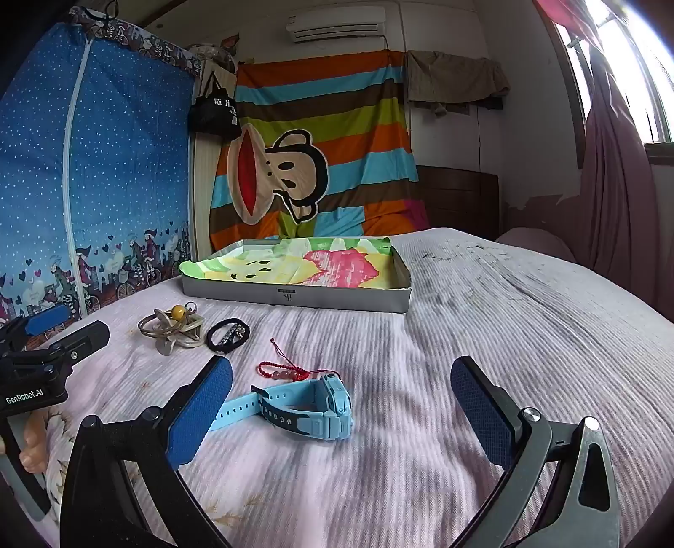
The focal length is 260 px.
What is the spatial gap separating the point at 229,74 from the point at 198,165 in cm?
76.5

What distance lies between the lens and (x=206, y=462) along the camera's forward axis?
0.124 meters

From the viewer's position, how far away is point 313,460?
5.55 inches

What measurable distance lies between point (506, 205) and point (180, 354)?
1.939 metres

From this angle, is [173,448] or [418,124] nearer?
[173,448]

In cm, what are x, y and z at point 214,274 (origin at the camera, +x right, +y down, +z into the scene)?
(-22.2, -1.8, 42.6)

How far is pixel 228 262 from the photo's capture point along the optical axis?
0.493 m

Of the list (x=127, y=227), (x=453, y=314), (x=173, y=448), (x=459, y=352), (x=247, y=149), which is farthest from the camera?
(x=247, y=149)

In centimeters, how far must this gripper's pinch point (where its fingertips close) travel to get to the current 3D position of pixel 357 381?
9.5

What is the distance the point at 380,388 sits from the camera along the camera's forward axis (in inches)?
7.83

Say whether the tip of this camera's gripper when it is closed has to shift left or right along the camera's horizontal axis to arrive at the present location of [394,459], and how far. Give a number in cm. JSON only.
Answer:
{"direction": "right", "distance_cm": 3.5}

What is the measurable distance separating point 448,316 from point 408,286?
8.2 cm

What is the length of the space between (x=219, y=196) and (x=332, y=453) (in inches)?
62.89

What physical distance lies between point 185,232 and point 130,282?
45.3 cm

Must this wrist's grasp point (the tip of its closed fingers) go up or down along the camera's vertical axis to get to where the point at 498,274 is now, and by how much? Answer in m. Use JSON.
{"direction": "up", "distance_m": 0.053}

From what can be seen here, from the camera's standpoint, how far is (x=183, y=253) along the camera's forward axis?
1.148 m

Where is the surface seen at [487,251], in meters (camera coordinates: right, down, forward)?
(0.308, -0.067, 0.470)

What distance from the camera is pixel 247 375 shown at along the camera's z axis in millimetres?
218

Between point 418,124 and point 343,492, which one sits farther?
point 418,124

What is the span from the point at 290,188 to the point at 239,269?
1.193 m

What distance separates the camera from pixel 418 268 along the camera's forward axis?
46.0 cm

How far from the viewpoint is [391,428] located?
0.532 ft

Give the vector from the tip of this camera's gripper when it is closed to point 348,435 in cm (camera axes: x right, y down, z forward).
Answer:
(0.5, 6.9, 3.1)

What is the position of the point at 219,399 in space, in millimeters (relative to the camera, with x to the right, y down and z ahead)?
(-50, 48, 92)

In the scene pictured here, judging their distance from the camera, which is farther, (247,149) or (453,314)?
(247,149)

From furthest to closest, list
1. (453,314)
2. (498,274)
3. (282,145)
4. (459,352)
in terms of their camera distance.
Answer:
(282,145) → (498,274) → (453,314) → (459,352)

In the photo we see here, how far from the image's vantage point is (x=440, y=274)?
0.411 meters
